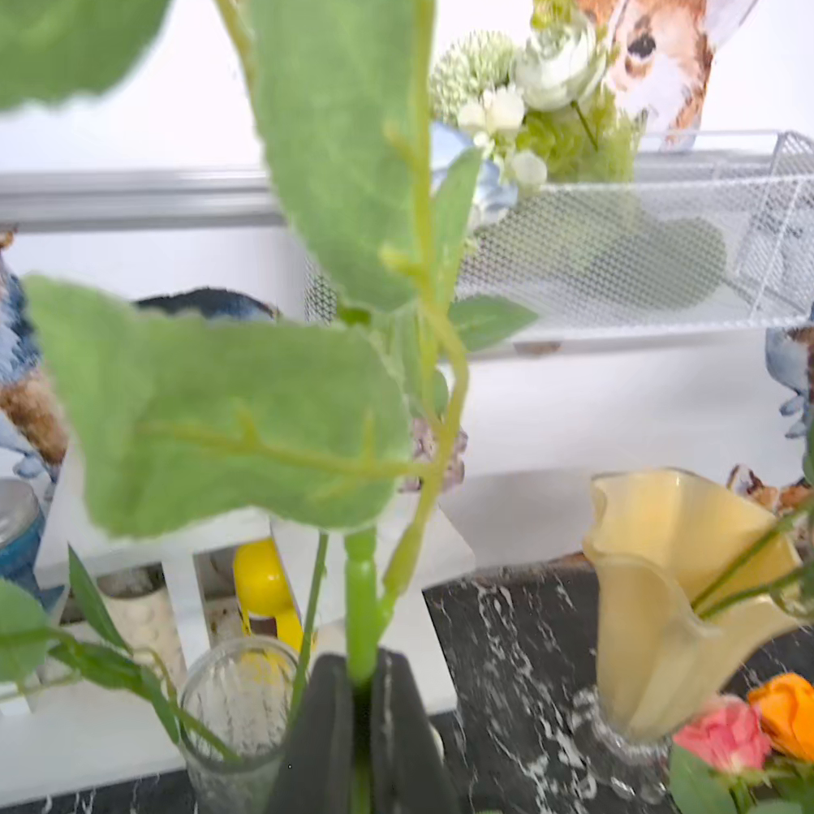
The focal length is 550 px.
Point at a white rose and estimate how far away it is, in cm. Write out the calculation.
Position in the image: (557, 69)
Edges: (543, 32), (575, 100)
Apparent size = √((575 − 543)² + (100 − 32)²) = 75 px
Actual size ≈ 4.1 cm
Depth = focal length × actual size ÷ apparent size = 550 × 4.1 ÷ 75 = 30.1 cm
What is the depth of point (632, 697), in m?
0.412
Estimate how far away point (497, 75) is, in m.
0.319
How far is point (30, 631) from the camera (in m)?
0.225
